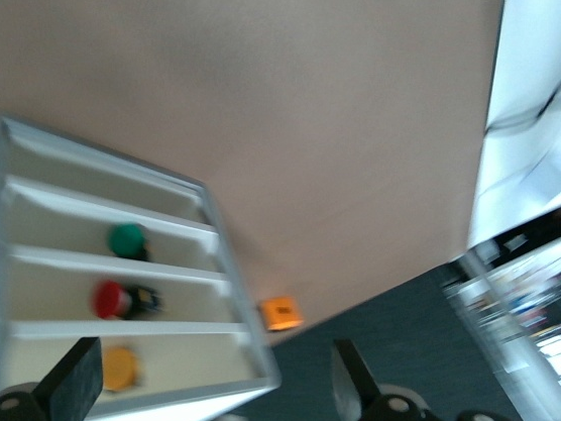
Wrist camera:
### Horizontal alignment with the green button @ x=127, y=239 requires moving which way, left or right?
left

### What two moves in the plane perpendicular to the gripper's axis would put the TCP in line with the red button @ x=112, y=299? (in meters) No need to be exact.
0.12 m left; 0.05 m down

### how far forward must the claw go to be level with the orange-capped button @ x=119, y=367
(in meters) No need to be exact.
0.20 m

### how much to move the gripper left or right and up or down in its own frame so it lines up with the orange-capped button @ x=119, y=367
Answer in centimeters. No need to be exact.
11 cm left; 10 cm down

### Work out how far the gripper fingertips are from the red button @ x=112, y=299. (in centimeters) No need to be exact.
26 cm

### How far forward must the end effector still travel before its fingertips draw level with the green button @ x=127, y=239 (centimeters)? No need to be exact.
28 cm

